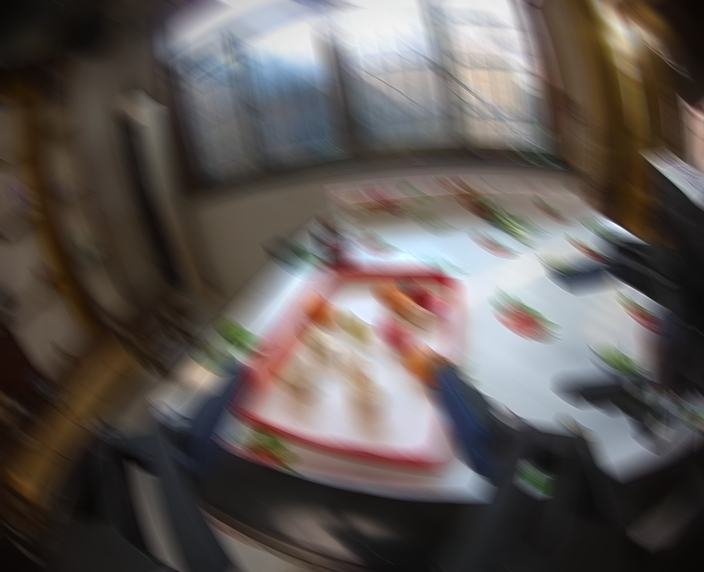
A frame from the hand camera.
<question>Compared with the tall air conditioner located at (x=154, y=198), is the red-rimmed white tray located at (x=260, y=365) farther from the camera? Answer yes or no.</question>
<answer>No</answer>
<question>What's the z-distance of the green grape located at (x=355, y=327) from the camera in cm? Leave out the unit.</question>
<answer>34</answer>
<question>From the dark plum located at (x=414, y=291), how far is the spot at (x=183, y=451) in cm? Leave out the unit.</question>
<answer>36</answer>
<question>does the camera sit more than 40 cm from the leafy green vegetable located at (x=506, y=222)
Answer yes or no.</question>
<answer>Yes</answer>
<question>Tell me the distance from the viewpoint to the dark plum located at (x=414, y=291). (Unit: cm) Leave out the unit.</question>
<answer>39</answer>
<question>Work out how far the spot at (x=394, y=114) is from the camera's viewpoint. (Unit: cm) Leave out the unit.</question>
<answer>141</answer>
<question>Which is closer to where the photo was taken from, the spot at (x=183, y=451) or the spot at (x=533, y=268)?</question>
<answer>spot at (x=183, y=451)</answer>
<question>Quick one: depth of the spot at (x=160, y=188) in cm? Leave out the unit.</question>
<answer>150</answer>
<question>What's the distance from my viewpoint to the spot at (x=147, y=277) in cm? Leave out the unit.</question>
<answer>177</answer>
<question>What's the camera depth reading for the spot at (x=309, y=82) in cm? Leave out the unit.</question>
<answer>139</answer>
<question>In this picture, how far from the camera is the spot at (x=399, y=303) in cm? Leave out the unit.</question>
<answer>37</answer>
